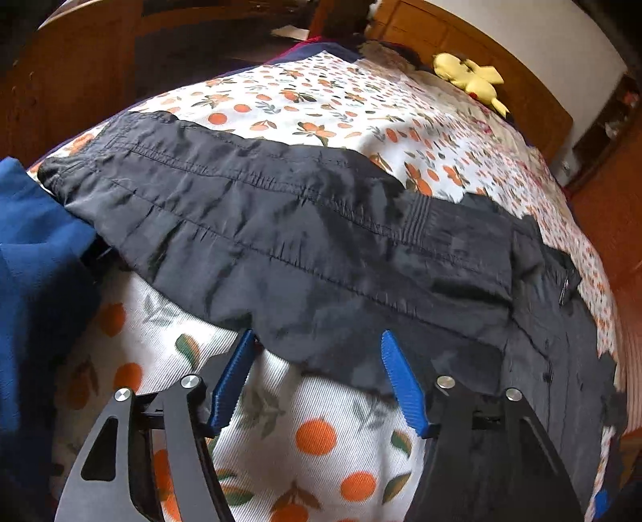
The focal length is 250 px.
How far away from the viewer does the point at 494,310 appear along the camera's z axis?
15.7 cm

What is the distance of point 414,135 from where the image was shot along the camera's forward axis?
306 millimetres

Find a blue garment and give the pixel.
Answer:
(32,281)

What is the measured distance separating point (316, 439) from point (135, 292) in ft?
0.43

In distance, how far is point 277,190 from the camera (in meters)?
0.16

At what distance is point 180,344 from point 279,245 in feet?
0.26

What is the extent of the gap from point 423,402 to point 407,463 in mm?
90

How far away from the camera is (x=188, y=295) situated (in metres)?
0.12

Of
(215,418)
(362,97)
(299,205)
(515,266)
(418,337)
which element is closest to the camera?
(215,418)

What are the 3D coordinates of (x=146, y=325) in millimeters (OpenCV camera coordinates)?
(-95, 31, 109)

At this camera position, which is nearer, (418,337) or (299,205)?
(418,337)

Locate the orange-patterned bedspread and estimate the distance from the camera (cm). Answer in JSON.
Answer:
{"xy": [321, 100], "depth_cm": 32.6}

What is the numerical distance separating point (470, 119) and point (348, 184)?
102.5 centimetres

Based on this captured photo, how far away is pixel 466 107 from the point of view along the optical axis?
0.83 meters

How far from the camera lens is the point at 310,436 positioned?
0.11 metres

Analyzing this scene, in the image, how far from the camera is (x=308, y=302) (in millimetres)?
131

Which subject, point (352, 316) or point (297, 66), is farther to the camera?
point (297, 66)

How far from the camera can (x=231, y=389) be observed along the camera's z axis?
0.260 ft

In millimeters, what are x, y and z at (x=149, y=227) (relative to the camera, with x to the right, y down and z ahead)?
(-108, -27, 129)
